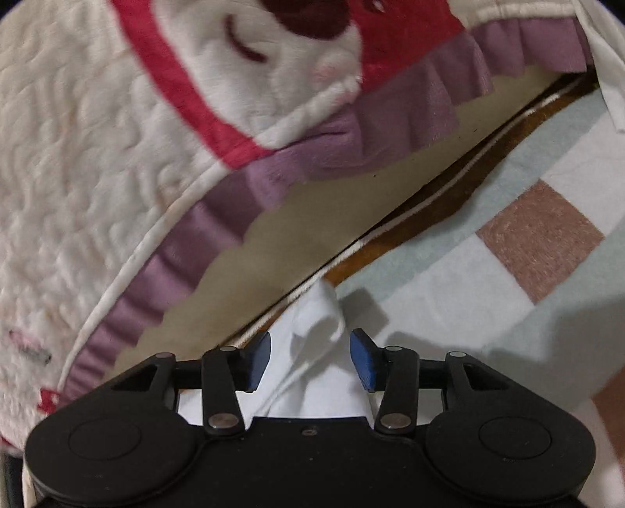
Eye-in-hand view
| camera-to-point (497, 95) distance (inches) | 6.0 |
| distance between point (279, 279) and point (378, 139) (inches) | 5.9 |
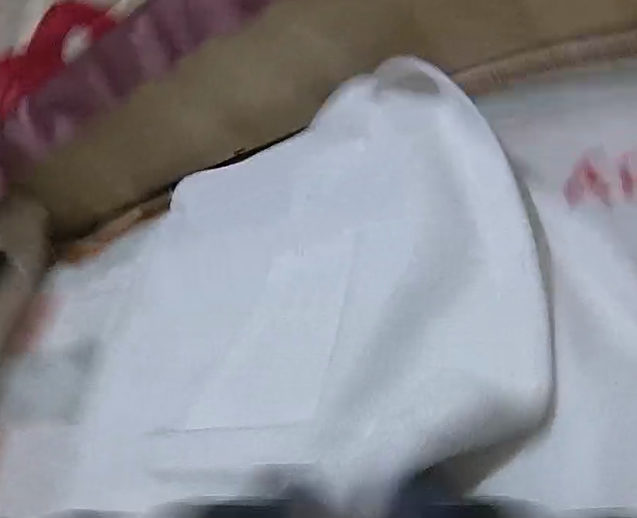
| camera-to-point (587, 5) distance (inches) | 10.1 |
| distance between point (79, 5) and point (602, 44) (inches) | 12.1 |
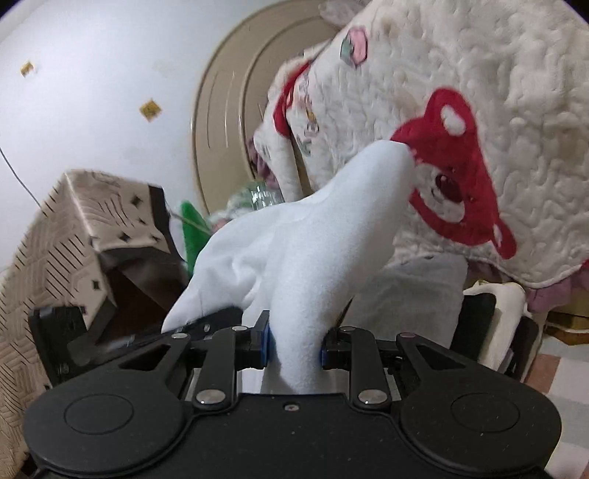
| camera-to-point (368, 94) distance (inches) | 14.0 |
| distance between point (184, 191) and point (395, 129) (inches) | 34.9 |
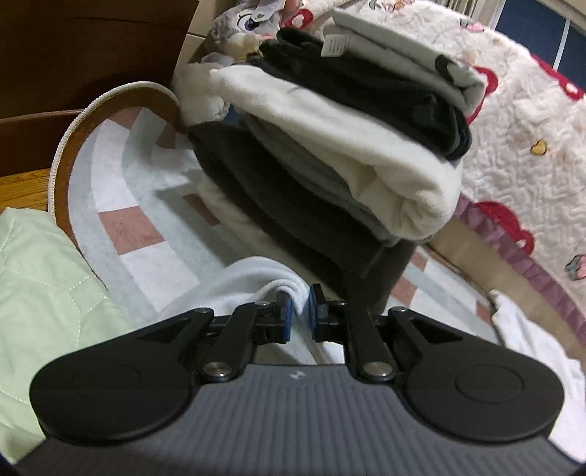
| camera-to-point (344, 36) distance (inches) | 8.2 |
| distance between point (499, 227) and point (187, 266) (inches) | 22.0 |
